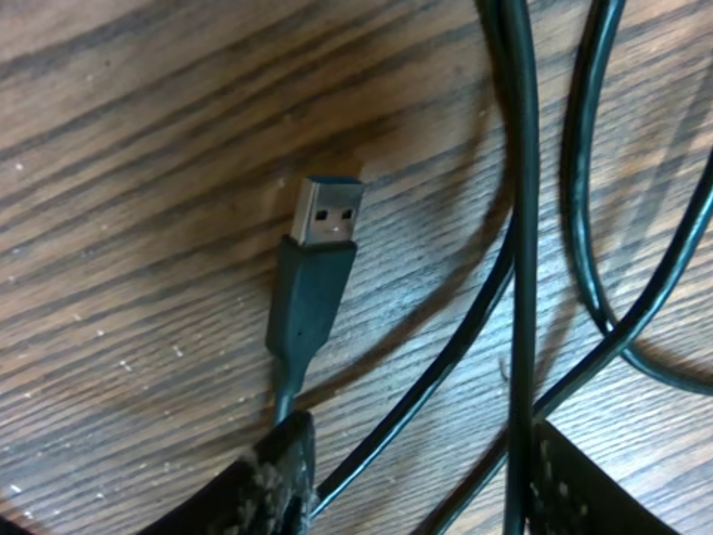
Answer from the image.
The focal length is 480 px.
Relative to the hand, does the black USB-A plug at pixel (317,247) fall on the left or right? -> That's left.
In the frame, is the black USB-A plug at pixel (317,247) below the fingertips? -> No.
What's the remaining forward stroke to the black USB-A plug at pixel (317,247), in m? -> Estimated 0.013 m.
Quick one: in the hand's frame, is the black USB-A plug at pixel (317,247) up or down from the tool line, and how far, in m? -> The gripper should go 0.035 m up.
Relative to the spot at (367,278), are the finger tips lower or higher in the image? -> The finger tips are lower in the image.
